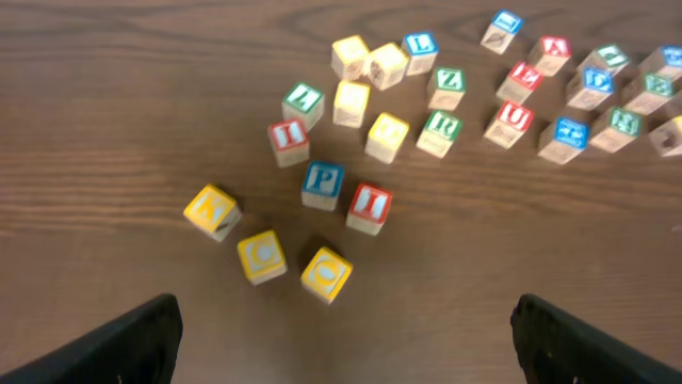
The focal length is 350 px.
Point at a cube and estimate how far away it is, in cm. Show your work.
Position in the image: (211, 211)
Edge pixels: (195, 197), (233, 227)
Size in pixels = sqrt((233 - 195)^2 + (227 - 197)^2) = 48 px
Actual size: about 3.9 cm
Depth = focal length * actual size / size in pixels = 350 * 3.9 / 48 = 28.4 cm
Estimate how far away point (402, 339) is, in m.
0.277
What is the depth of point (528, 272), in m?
0.307
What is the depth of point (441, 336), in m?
0.281
